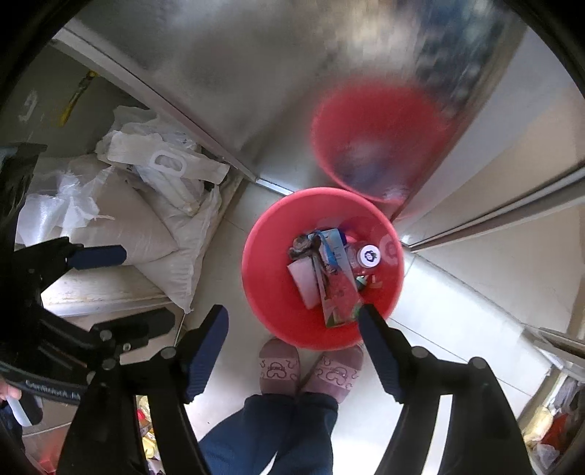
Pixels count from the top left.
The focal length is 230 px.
From where this photo was taken, how far away is the surface at (x=448, y=371)? Roughly is fine.
=> approximately 0.06 metres
i need the depth for the surface at (x=306, y=67)
Roughly is fine.
=> approximately 0.09 metres
Who's closer to the camera, the surface at (x=424, y=331) or the surface at (x=328, y=208)?
=> the surface at (x=328, y=208)
The surface at (x=249, y=65) vs the surface at (x=149, y=205), which is nearer the lens?
=> the surface at (x=249, y=65)
So how far away from us is the surface at (x=347, y=354) in this picture? Roughly is fine.
=> approximately 0.48 metres
I want to know how far the surface at (x=448, y=371) is from the surface at (x=328, y=208). Roughly is fine.
=> approximately 0.30 metres
